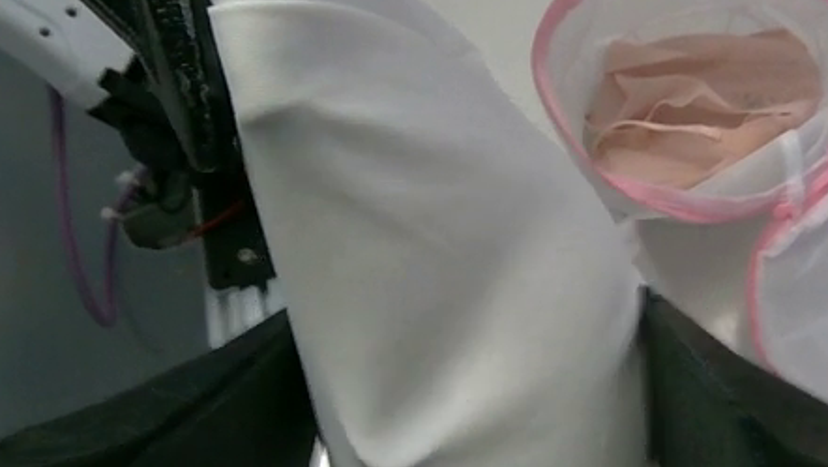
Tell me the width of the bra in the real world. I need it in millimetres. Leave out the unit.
137
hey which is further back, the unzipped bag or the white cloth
unzipped bag
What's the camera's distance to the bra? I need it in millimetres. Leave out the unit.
439
